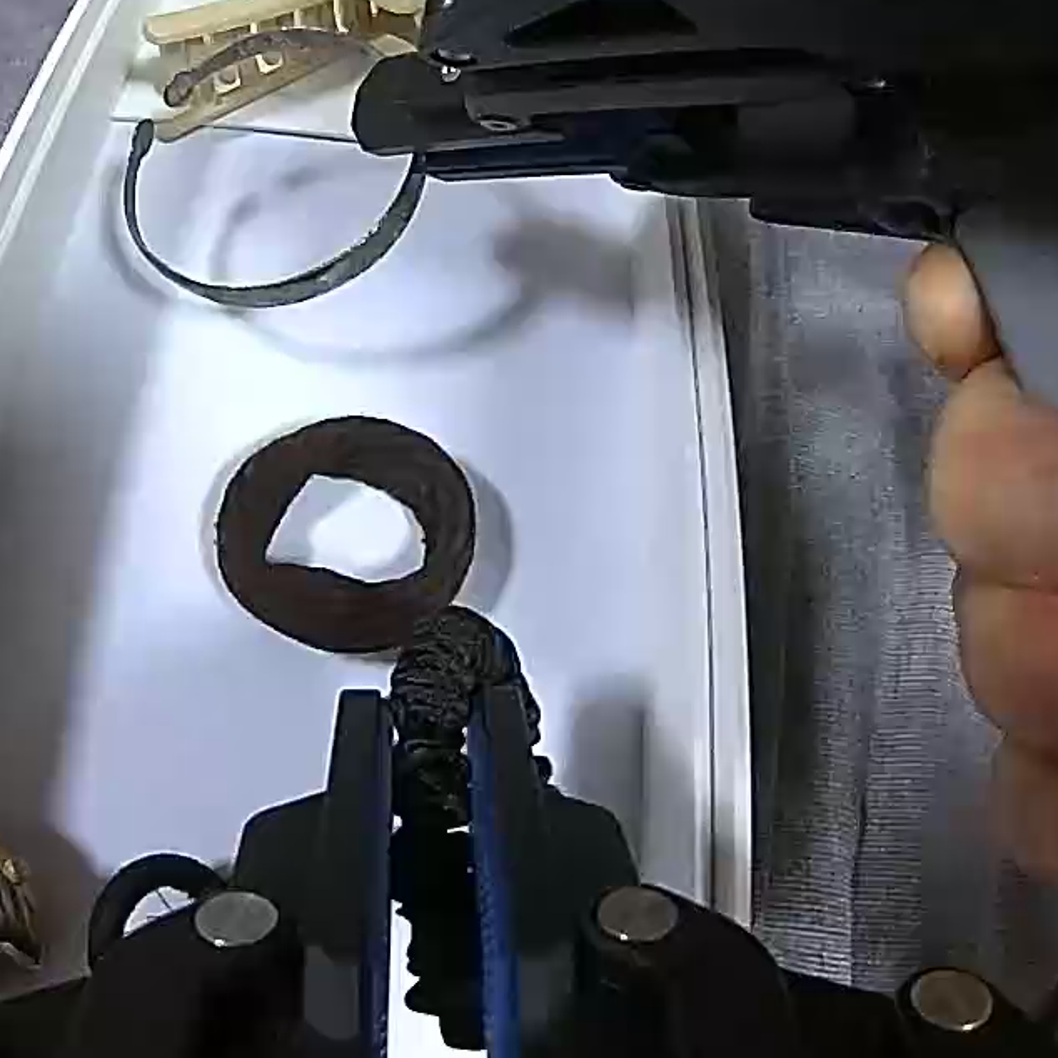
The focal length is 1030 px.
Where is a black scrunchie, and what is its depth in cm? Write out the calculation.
Location: (326, 609)
Endpoints: (231, 482), (462, 581)
Apparent span = sqrt((462 - 231)^2 + (581 - 482)^2) = 251 px
True span ≈ 4.5 cm
Distance from the camera = focal length * true span / apparent span = 1030 * 4.5 / 251 = 18.5 cm
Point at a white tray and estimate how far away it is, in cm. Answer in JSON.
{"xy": [39, 648], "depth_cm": 17.0}
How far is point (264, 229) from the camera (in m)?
0.221
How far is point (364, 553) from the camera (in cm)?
18.6
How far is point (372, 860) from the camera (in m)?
0.086
